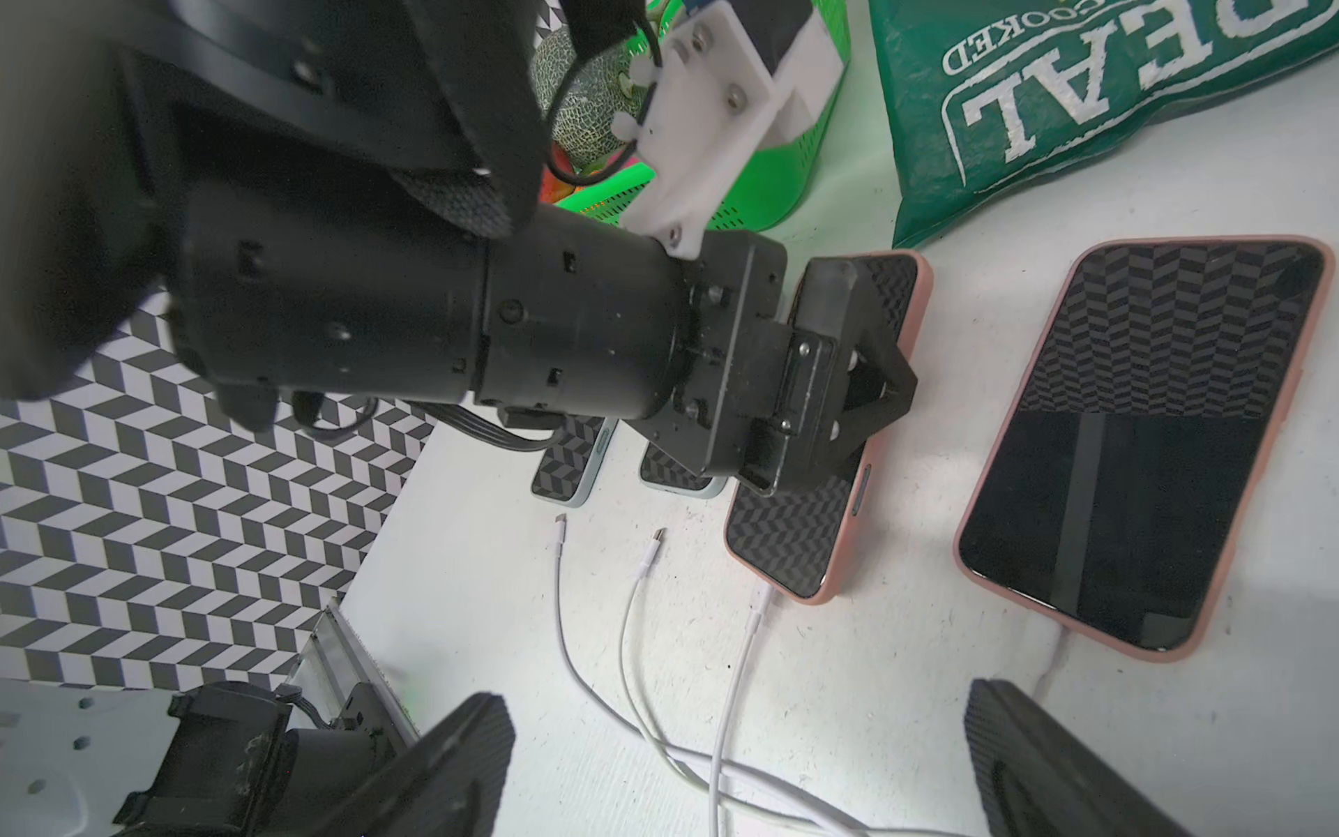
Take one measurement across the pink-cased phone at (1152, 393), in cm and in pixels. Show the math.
True size: about 14.6 cm
Edge pixels: (1064, 626), (1211, 238)
Size in the image = sqrt((1211 - 1064)^2 + (626 - 238)^2) = 415 px
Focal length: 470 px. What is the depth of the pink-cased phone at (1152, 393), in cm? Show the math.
Distance = focal length * true size / size in the image = 470 * 14.6 / 415 = 16.5 cm
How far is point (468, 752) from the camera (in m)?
0.076
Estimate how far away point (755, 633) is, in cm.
23.0
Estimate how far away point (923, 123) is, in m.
0.239
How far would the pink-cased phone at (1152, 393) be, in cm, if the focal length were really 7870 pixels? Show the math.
Distance = focal length * true size / size in the image = 7870 * 14.6 / 415 = 276.9 cm
